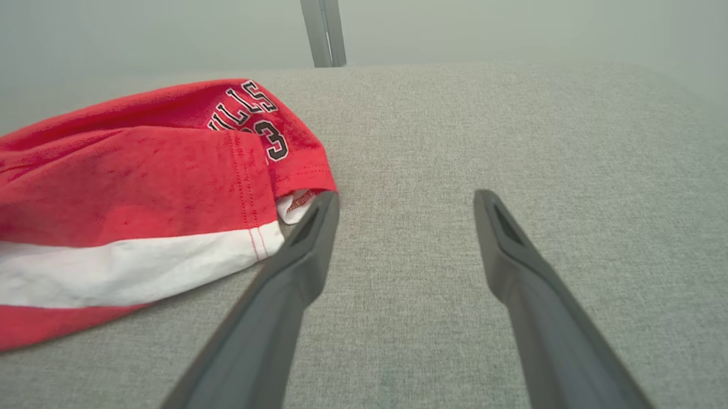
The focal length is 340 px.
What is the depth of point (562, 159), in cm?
26.1
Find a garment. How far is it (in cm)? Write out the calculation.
Position in the image: (116, 201)
Endpoints: (91, 106), (154, 301)
Size in pixels = sqrt((154 - 91)^2 + (301 - 106)^2) = 205 px
True size ≈ 10.8 cm
Distance from the camera = focal length * true size / size in pixels = 340 * 10.8 / 205 = 17.9 cm
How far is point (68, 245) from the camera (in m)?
0.18
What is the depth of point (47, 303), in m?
0.17
